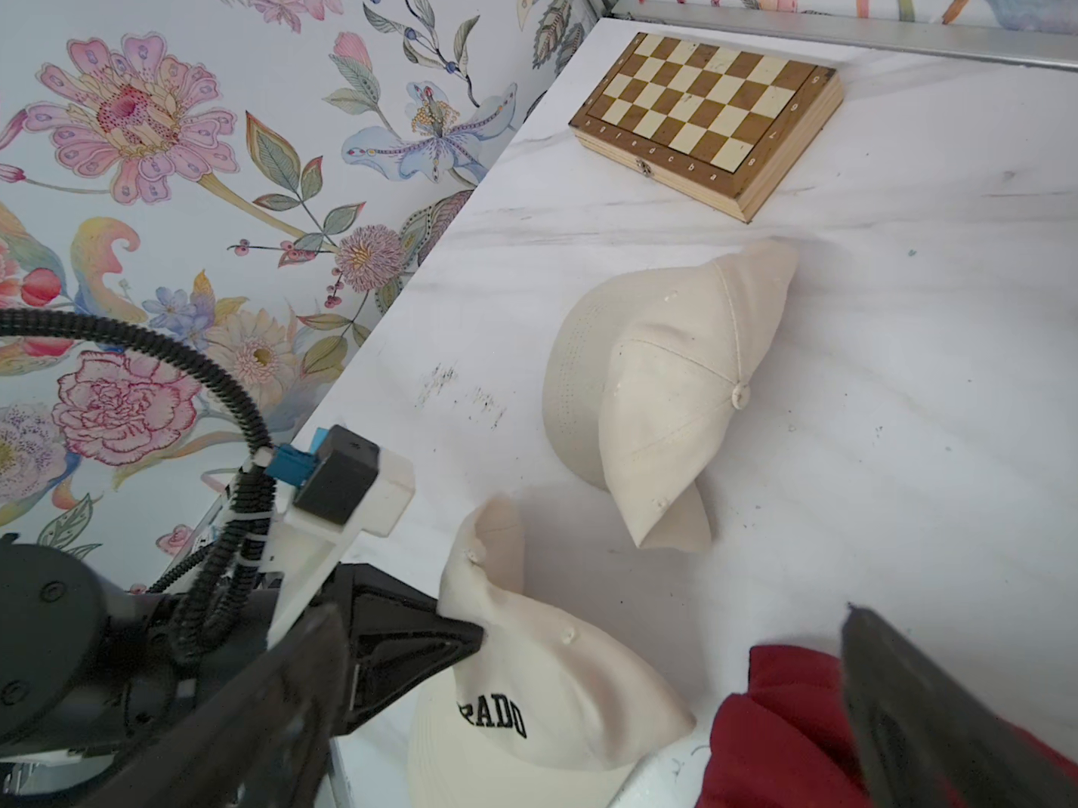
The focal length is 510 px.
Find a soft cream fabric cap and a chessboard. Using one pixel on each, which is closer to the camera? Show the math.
Soft cream fabric cap: at (659, 350), depth: about 28.7 cm
Chessboard: at (705, 115), depth: about 43.1 cm
Compare the depths: 28.7 < 43.1
Answer: soft cream fabric cap
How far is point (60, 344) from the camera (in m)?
0.531
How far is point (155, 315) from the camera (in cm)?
56.8
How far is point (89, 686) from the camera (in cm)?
17.3
